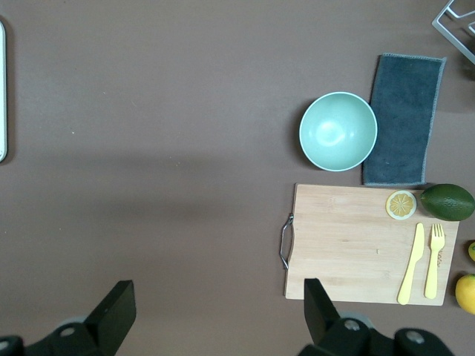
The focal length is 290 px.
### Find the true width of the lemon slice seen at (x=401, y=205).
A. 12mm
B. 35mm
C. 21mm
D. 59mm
D

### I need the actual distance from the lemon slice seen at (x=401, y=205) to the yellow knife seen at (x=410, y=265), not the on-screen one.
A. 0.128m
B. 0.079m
A

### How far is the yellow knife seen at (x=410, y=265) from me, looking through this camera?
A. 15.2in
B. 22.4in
B

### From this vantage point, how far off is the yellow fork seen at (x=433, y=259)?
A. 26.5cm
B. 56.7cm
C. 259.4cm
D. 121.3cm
B

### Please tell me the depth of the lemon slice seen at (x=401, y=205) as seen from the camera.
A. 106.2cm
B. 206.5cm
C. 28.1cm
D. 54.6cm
D

